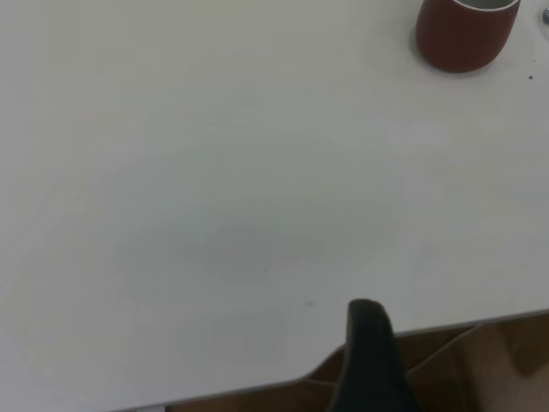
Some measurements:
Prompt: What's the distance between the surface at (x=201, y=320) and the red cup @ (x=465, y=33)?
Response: about 0.356 meters

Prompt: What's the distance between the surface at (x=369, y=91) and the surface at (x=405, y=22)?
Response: about 0.103 meters

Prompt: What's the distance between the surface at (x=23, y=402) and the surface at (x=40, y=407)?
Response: about 0.014 meters

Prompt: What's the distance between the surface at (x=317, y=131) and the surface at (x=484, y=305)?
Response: about 0.221 meters

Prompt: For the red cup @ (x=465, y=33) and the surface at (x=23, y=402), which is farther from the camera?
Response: the red cup @ (x=465, y=33)

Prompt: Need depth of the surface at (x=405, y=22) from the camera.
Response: about 0.600 meters

